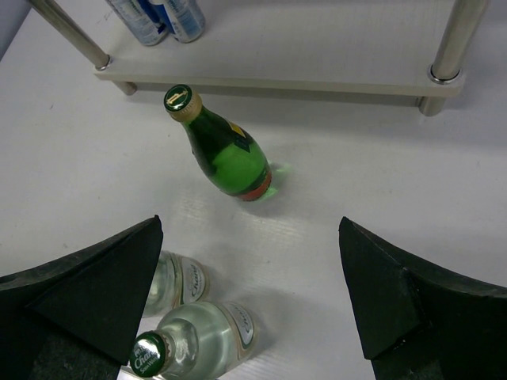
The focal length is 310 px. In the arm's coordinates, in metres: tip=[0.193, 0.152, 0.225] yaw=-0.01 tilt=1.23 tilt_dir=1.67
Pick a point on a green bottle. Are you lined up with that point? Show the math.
Green bottle: at (230, 156)
Spot straight below the gripper: (313, 268)
Offset right in the image ~ -0.059 m
Offset up in the image ~ 0.096 m
Image right, in the arm's axes = (cos(yaw), sin(yaw)) = (cos(-0.01), sin(-0.01)) = (1.000, -0.010)
Image up, in the arm's axes = (-sin(yaw), cos(yaw)) = (0.010, 1.000)
Move = offset right * image right + offset up * image up = -0.059 * (1.000, -0.010) + 0.096 * (0.010, 1.000) = (-0.058, 0.097) m
Target = tip + move = (0.193, 0.152) + (-0.058, 0.097) = (0.135, 0.249) m
Length of the move = sqrt((-0.058)**2 + 0.097**2) = 0.113 m
Lined up (within 0.02 m)? 0.113 >= 0.02, so no
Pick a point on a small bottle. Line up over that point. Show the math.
Small bottle: at (201, 340)
Spot straight below the gripper: (313, 268)
Offset right in the image ~ -0.068 m
Offset up in the image ~ -0.062 m
Image right, in the arm's axes = (cos(yaw), sin(yaw)) = (cos(-0.01), sin(-0.01)) = (1.000, -0.010)
Image up, in the arm's axes = (-sin(yaw), cos(yaw)) = (0.010, 1.000)
Move = offset right * image right + offset up * image up = -0.068 * (1.000, -0.010) + (-0.062) * (0.010, 1.000) = (-0.069, -0.061) m
Target = tip + move = (0.193, 0.152) + (-0.069, -0.061) = (0.124, 0.091) m
Length of the move = sqrt((-0.069)**2 + (-0.061)**2) = 0.092 m
Lined up before moving (within 0.02 m)? 0.092 >= 0.02, so no
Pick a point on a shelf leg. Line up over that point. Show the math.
Shelf leg: at (467, 13)
Spot straight below the gripper: (313, 268)
Offset right in the image ~ 0.150 m
Offset up in the image ~ 0.180 m
Image right, in the arm's axes = (cos(yaw), sin(yaw)) = (cos(-0.01), sin(-0.01)) = (1.000, -0.010)
Image up, in the arm's axes = (-sin(yaw), cos(yaw)) = (0.010, 1.000)
Move = offset right * image right + offset up * image up = 0.150 * (1.000, -0.010) + 0.180 * (0.010, 1.000) = (0.152, 0.178) m
Target = tip + move = (0.193, 0.152) + (0.152, 0.178) = (0.345, 0.330) m
Length of the move = sqrt(0.152**2 + 0.178**2) = 0.234 m
Lined up before moving (within 0.02 m)? 0.234 >= 0.02, so no
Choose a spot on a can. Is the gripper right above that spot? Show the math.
Can: at (136, 13)
Spot straight below the gripper: (313, 268)
Offset right in the image ~ -0.197 m
Offset up in the image ~ 0.318 m
Image right, in the arm's axes = (cos(yaw), sin(yaw)) = (cos(-0.01), sin(-0.01)) = (1.000, -0.010)
Image up, in the arm's axes = (-sin(yaw), cos(yaw)) = (0.010, 1.000)
Move = offset right * image right + offset up * image up = -0.197 * (1.000, -0.010) + 0.318 * (0.010, 1.000) = (-0.194, 0.320) m
Target = tip + move = (0.193, 0.152) + (-0.194, 0.320) = (-0.001, 0.472) m
Length of the move = sqrt((-0.194)**2 + 0.320**2) = 0.374 m
Lined up (within 0.02 m)? 0.374 >= 0.02, so no
